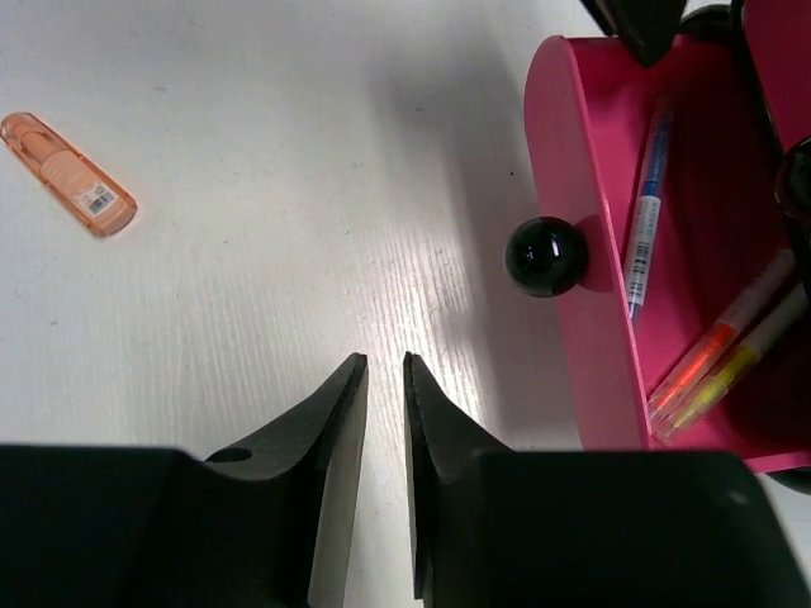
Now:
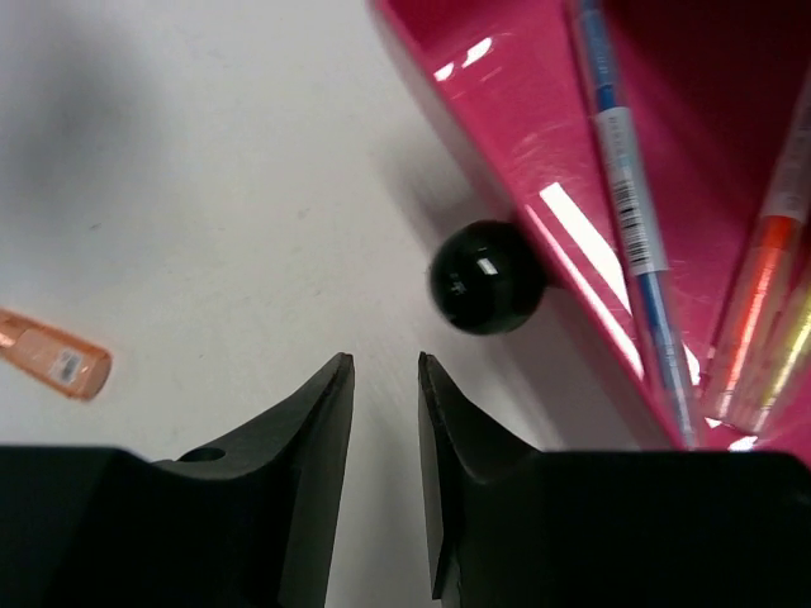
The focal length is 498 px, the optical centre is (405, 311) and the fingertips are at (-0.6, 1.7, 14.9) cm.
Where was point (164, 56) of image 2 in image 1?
out of view
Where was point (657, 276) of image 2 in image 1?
[638, 308]
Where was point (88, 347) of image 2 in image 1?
[122, 191]
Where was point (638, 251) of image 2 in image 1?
[636, 288]
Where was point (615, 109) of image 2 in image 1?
[655, 198]
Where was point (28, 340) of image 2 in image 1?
[63, 160]
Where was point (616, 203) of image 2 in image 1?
[634, 253]
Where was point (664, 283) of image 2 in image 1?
[641, 314]
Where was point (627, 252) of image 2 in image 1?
[628, 285]
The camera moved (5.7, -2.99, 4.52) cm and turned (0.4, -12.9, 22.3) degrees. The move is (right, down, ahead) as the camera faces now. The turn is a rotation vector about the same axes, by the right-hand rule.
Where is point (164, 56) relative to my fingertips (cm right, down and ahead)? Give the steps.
Same point in image 1: out of view, so can't triangulate
Estimated depth ≈ 28.5 cm
Right of the camera ≈ -14.0 cm
Down from the camera ≈ -14.8 cm
From the fingertips = (right, down, depth) - fingertips = (-14.0, -14.8, 28.5) - (-0.6, 1.7, 14.9) = (-13.4, -16.5, 13.6) cm
Between the fingers? no
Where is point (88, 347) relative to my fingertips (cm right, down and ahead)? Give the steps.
Same point in image 1: (122, 191)
Lens distortion: small
With the camera's turn undone = (122, 191) rotated by (-0.4, 12.9, -22.3) degrees = (233, 291)
Parallax in x = 233 - 88 = 145 px
Pixels from centre = 233 - 405 = -172 px
Depth = (focal length × move right - pixels from centre × move ahead) / parallax = (498 × 5.7 - (-172) × 4.52) / 145 = (2838.6 - (-777.44)) / 145 = 3616.04 / 145 = 24.9 cm
Right of the camera ≈ -16.1 cm
Down from the camera ≈ 1.8 cm
From the fingertips = (right, down, depth) - fingertips = (-16.1, 1.8, 24.9) - (-0.6, 1.7, 14.9) = (-15.5, 0.1, 10.0) cm
Between the fingers? no
